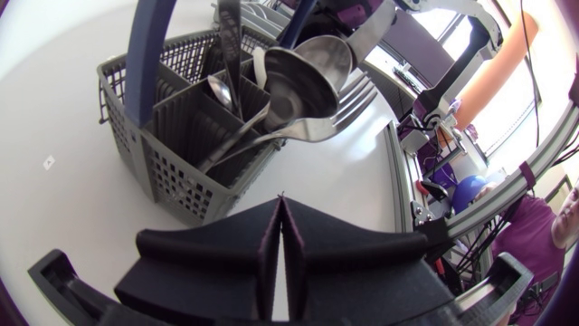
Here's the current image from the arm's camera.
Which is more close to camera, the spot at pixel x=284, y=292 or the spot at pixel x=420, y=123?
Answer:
the spot at pixel x=284, y=292
